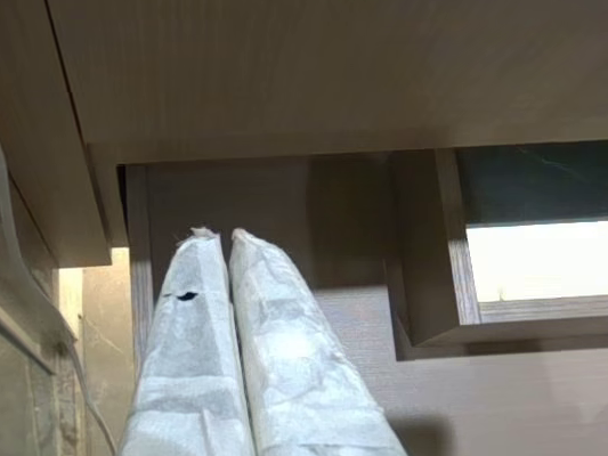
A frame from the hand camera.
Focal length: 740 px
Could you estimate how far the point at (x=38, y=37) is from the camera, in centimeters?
26.7
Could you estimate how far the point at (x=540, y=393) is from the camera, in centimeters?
55.8
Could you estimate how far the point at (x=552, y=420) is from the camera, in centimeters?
55.4
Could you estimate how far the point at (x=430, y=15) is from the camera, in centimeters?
29.8
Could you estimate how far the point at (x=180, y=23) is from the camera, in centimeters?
27.5
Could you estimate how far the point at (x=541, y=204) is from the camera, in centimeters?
60.6
